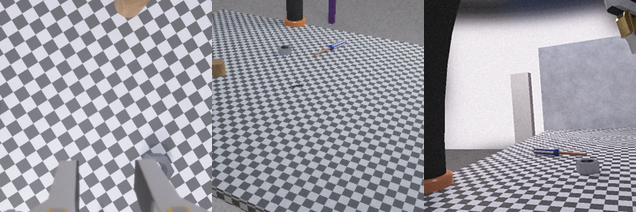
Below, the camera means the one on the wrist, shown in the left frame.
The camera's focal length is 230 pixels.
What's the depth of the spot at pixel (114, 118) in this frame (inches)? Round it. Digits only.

13

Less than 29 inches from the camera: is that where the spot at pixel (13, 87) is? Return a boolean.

true

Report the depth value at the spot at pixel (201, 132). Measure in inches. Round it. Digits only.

14

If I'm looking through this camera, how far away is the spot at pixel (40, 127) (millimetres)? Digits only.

317

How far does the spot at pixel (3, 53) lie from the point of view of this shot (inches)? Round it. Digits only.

12

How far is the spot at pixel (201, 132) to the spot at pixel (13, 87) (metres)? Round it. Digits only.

0.28

